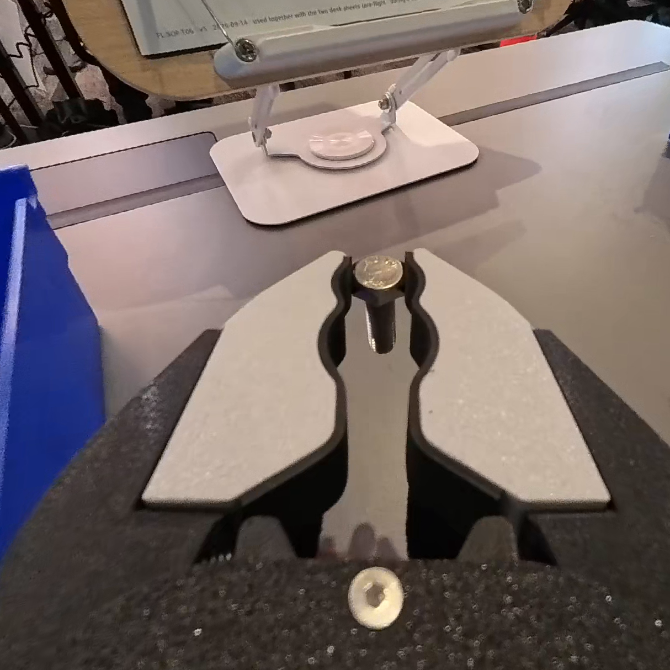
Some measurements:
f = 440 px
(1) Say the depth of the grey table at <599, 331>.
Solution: roughly 25.0 centimeters
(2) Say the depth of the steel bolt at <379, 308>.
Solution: roughly 13.6 centimeters
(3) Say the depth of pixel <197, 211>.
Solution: roughly 37.3 centimeters
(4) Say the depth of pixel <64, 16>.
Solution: roughly 149.9 centimeters
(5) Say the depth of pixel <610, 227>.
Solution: roughly 30.8 centimeters
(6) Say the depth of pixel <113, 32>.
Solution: roughly 22.9 centimeters
